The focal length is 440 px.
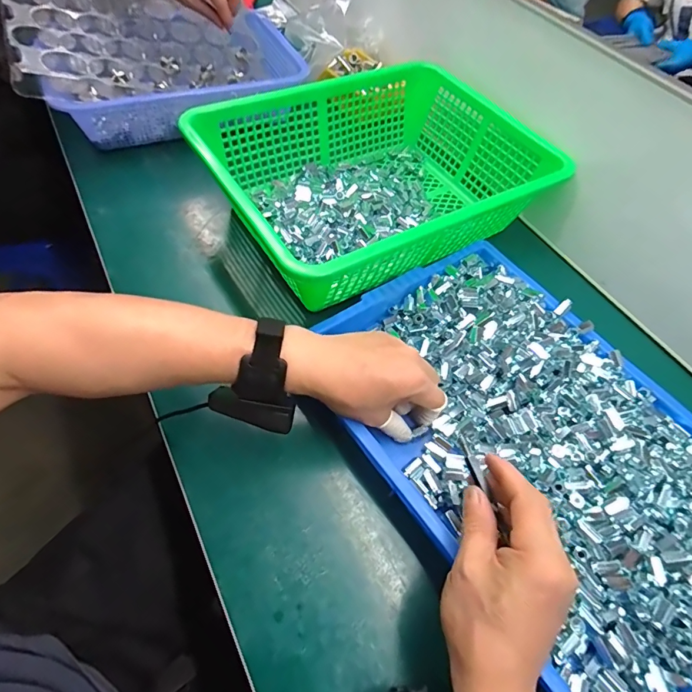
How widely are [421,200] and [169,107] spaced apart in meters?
0.385

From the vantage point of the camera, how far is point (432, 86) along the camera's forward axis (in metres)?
0.644

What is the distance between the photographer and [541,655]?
0.265 meters

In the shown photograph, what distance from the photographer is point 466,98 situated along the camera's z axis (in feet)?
2.000

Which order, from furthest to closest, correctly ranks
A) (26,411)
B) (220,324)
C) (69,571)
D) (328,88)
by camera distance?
(26,411) > (328,88) > (69,571) > (220,324)

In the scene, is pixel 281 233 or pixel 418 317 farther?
pixel 281 233

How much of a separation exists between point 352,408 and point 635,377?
29.9 cm

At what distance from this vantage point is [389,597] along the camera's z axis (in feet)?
1.160

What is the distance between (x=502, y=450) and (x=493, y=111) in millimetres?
451

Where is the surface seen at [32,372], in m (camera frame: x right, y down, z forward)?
(-0.203, 0.017, 0.282)

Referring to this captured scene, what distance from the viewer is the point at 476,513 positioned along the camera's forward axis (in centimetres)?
31.4

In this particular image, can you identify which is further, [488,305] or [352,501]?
[488,305]

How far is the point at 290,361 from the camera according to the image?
1.090 ft

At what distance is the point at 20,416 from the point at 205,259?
30.66 inches

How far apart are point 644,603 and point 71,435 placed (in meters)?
1.131

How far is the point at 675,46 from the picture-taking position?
1.006 metres

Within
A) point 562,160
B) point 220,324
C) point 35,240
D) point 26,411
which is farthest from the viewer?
point 26,411

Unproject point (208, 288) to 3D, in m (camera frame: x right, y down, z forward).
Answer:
(-0.164, -0.069, 0.519)

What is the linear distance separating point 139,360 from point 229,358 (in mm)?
61

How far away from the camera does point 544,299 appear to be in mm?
488

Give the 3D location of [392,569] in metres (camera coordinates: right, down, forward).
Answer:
(0.039, 0.187, 0.364)

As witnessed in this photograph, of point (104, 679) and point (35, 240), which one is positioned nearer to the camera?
point (104, 679)

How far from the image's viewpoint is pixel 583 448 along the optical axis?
0.404 meters
